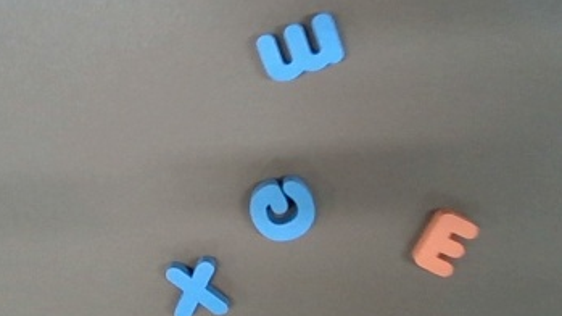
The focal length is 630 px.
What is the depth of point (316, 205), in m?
0.32
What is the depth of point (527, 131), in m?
0.30
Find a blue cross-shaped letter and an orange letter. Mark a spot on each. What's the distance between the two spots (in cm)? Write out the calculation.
Blue cross-shaped letter: at (192, 279), depth ~ 32.7 cm
Orange letter: at (445, 223), depth ~ 30.9 cm
Difference across the image ~ 13.0 cm
Depth difference = 32.7 - 30.9 = 1.8 cm
Straight-line distance = sqrt(difference across the image**2 + depth difference**2) = sqrt(13.0**2 + 1.8**2) = 13.1 cm
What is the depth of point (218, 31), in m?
0.30
